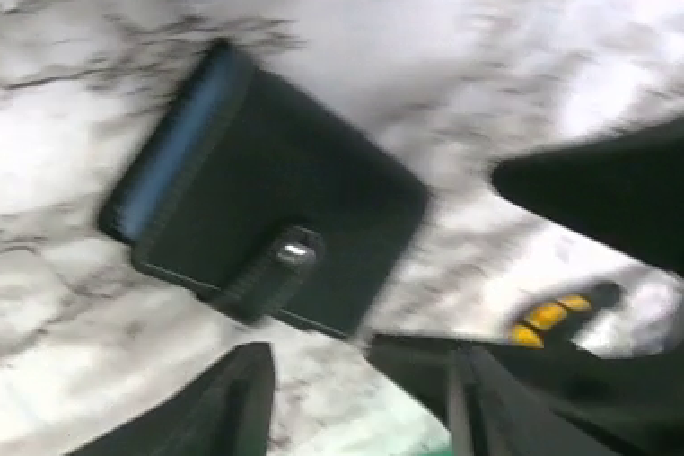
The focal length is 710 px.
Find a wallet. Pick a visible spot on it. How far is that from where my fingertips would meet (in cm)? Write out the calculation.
Where the fingertips would meet: pixel (360, 361), depth ≈ 14.9 cm
Wallet: pixel (255, 201), depth ≈ 23.1 cm
Forward = object depth − fingertip depth = 23.1 − 14.9 = 8.2 cm
Right of the fingertips ≈ -3.8 cm
Down from the fingertips ≈ -4.2 cm
Distance = √(forward² + right² + down²) = √(8.2² + (-3.8)² + (-4.2)²) = 10.0 cm
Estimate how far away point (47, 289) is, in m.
0.219
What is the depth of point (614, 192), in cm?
23.6
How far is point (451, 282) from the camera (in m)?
0.336
